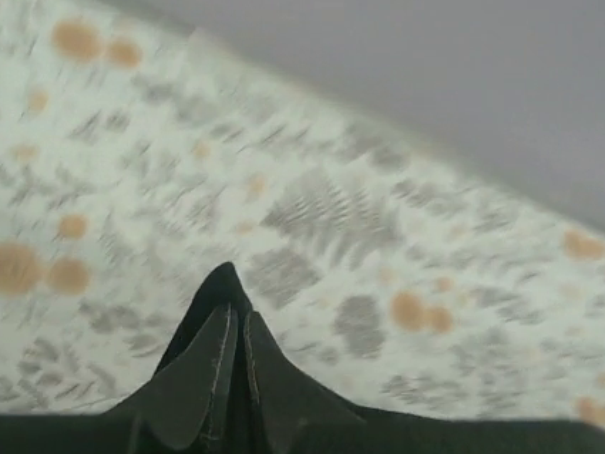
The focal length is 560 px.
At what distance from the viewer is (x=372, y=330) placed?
523 mm

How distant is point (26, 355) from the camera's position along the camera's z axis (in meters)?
0.364

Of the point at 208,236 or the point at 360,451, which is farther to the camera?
the point at 208,236

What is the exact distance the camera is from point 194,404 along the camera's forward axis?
80 millimetres

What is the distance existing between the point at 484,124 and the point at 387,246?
18.3cm

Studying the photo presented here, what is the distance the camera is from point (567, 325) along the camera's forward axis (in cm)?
66.7

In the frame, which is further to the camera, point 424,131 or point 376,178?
point 424,131

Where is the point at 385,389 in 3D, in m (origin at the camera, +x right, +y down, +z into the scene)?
(0.074, 0.147, 0.510)

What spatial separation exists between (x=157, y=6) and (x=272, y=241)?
9.57 inches

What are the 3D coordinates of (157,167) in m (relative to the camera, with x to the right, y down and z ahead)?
(-0.121, -0.050, 0.459)

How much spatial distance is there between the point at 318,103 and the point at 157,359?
0.304 m

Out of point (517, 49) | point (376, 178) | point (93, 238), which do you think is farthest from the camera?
point (376, 178)

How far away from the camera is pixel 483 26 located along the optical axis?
0.506 meters

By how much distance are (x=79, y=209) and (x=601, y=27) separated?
17.82 inches

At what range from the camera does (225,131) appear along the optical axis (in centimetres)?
50.6

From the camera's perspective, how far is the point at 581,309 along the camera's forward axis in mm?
689

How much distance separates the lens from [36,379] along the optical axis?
36.3cm

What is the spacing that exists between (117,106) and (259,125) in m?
0.134

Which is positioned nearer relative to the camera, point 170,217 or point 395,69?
point 170,217

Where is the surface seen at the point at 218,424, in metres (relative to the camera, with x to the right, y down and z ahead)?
(-0.012, 0.027, 0.075)

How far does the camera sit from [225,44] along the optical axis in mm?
542

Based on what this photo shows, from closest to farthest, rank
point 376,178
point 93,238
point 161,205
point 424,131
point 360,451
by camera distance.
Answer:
point 360,451, point 93,238, point 161,205, point 376,178, point 424,131

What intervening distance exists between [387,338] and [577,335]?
27.6 cm
